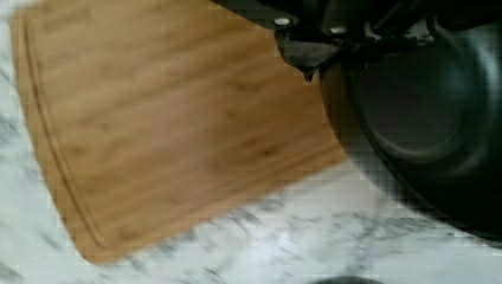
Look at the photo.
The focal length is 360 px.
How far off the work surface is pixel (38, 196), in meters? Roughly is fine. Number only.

0.00

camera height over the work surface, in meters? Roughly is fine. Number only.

0.36

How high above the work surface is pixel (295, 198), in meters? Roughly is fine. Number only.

0.00

